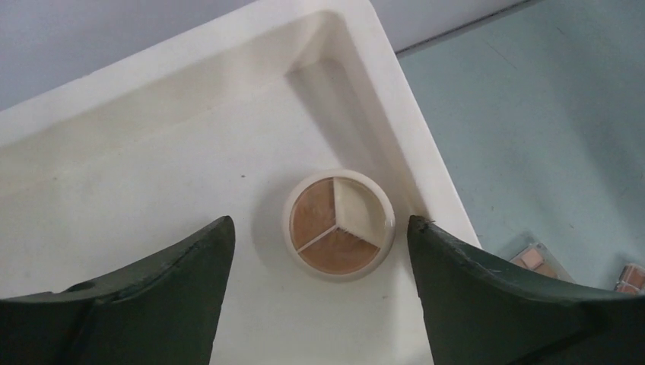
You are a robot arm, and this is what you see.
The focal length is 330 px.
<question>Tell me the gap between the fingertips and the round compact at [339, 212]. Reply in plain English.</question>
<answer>Measured at the fingertips, my distance to the round compact at [339, 212] is 0.014 metres.</answer>
